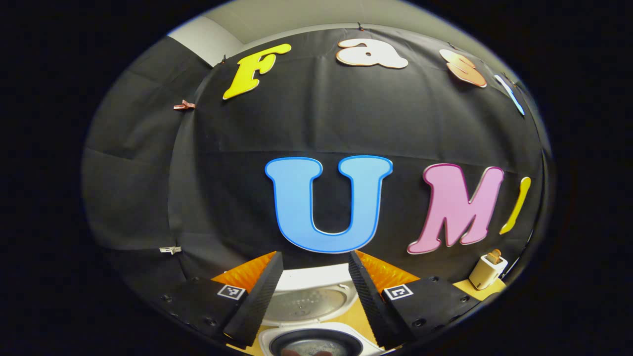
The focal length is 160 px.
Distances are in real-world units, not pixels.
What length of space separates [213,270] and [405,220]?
778 mm

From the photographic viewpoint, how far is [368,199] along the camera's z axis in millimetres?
377

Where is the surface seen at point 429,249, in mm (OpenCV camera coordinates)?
(336, 223, 341)

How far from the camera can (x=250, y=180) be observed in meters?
0.461

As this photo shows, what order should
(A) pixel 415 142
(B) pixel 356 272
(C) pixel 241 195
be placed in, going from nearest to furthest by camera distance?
1. (B) pixel 356 272
2. (A) pixel 415 142
3. (C) pixel 241 195

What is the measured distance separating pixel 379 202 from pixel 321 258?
256 millimetres

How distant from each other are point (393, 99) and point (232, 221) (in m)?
0.684

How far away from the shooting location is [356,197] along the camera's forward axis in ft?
1.260

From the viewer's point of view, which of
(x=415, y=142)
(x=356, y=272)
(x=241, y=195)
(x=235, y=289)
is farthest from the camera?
(x=241, y=195)

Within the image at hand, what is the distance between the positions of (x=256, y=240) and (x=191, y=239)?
32.5cm

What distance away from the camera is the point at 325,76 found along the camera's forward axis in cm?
37.1

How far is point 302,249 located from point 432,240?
39.2 cm

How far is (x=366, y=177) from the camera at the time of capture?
1.219ft

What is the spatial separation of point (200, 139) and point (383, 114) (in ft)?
2.232

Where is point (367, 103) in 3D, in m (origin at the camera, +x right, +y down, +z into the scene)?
(0.134, -0.239, 0.353)

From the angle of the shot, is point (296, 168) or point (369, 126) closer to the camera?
point (369, 126)

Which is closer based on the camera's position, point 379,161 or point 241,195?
point 379,161

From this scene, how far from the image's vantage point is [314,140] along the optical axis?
0.398 meters

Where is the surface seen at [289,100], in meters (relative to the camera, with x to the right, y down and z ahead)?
(-0.080, -0.278, 0.406)

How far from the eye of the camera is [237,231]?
19.91 inches

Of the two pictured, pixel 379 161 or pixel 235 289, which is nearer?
pixel 235 289

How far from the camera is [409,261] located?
36.7 centimetres

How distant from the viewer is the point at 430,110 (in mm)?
301
